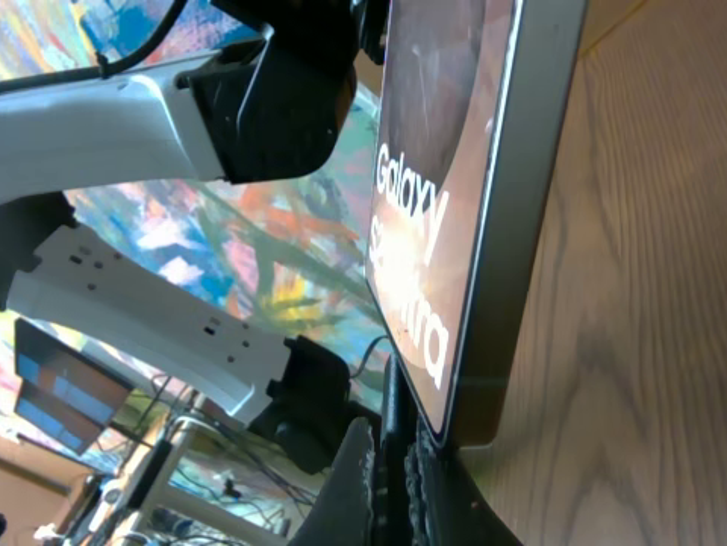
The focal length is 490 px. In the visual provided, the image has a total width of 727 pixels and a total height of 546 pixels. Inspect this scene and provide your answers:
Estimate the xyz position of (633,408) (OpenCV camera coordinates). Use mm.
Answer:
(174, 87, 309)

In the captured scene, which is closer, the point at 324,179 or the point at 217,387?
the point at 217,387

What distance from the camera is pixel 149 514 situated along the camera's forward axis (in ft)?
4.302

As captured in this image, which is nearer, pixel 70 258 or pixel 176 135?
pixel 176 135

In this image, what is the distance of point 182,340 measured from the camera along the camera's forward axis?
0.365 meters

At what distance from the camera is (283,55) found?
0.699ft

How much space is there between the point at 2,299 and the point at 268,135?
234 millimetres

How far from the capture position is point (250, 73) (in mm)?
219

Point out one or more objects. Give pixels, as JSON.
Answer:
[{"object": "phone", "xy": [467, 181]}]

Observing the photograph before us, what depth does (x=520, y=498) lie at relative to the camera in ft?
1.136

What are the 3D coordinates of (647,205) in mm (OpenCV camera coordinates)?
(237, -56, 400)

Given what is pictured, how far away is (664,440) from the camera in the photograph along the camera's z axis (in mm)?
280

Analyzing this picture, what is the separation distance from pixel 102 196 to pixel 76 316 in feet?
3.178

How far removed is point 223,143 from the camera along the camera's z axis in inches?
9.35

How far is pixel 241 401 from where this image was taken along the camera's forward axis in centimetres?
38.0

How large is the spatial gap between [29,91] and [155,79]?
0.269 feet

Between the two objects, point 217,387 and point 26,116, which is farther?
point 217,387

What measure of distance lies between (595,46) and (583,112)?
146 millimetres
